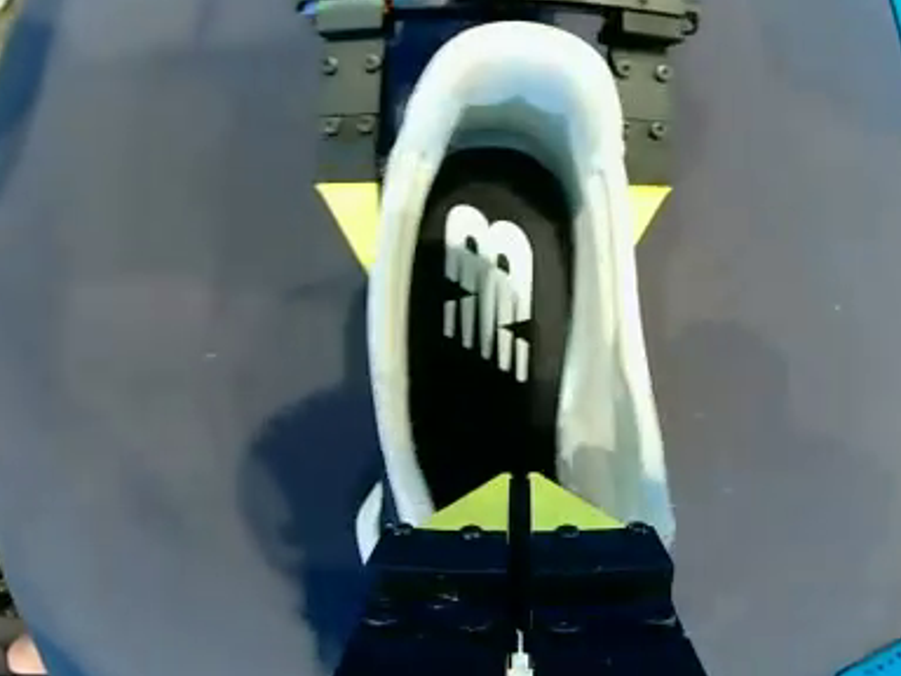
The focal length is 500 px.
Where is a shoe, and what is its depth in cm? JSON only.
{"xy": [505, 334], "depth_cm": 17.1}
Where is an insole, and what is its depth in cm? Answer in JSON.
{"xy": [491, 280], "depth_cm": 16.9}
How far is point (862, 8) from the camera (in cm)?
24.3
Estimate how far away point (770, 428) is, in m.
0.228
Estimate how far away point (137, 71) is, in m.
0.179
